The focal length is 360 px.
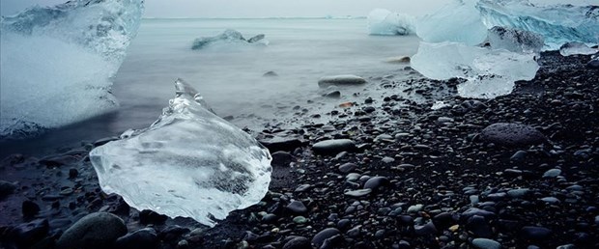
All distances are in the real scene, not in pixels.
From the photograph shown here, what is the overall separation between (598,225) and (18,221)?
10.3 ft

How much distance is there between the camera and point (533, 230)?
65.3 inches

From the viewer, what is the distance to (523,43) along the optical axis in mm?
7977

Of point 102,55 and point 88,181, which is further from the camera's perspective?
point 102,55

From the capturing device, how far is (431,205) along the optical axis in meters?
2.01

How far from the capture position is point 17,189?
8.74 ft

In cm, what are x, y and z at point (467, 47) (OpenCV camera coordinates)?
(260, -119, 564)

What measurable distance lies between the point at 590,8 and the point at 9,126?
43.4ft

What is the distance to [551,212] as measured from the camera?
1.81 meters

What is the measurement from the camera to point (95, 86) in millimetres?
4742

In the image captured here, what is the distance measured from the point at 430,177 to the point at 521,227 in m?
0.72

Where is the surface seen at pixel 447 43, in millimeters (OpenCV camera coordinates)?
(2298, -1250, 5637)

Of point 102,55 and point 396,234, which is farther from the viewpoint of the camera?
point 102,55

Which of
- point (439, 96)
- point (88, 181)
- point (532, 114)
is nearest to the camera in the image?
point (88, 181)

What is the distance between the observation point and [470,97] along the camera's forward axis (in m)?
4.61

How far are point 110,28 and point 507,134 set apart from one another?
5.12 meters

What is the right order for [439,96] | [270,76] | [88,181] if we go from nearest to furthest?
1. [88,181]
2. [439,96]
3. [270,76]

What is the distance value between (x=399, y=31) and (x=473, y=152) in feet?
48.4

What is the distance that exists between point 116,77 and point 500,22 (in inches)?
359

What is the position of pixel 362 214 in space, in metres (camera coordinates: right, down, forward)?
(0.35, 0.50, 2.01)

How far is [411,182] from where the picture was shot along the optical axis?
2.34 metres

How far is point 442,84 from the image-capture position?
18.8 feet

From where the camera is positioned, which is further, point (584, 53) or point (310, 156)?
point (584, 53)
